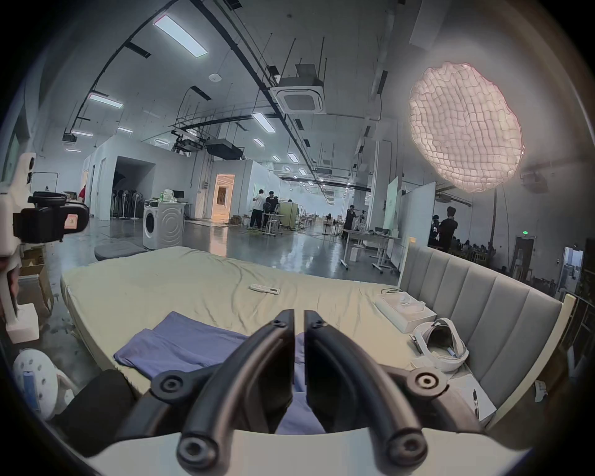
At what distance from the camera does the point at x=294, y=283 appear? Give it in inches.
The point at x=294, y=283 lies at roughly 42.3 in from the camera.
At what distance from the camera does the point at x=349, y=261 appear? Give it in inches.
The point at x=349, y=261 lies at roughly 155.6 in from the camera.
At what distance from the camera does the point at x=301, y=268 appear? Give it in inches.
The point at x=301, y=268 lies at roughly 120.0 in from the camera.
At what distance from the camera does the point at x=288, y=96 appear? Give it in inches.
The point at x=288, y=96 lies at roughly 111.1 in from the camera.
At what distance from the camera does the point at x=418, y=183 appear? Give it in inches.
The point at x=418, y=183 lies at roughly 222.1 in from the camera.
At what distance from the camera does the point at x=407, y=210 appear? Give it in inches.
The point at x=407, y=210 lies at roughly 134.3 in from the camera.
